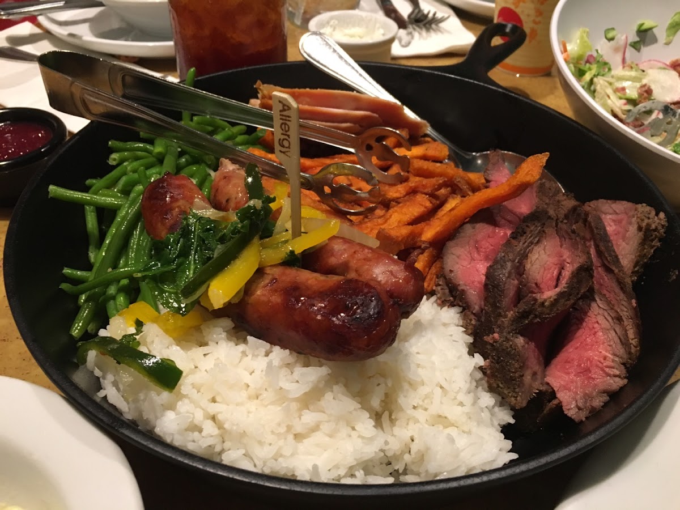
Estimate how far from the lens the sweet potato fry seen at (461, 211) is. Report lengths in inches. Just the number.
16.1

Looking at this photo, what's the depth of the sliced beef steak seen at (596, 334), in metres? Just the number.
0.366

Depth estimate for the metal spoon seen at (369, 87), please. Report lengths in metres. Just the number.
0.486

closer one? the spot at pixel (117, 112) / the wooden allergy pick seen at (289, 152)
wooden allergy pick seen at (289, 152)

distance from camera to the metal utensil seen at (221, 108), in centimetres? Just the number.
43.2

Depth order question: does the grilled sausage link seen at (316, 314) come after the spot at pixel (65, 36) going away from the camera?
no

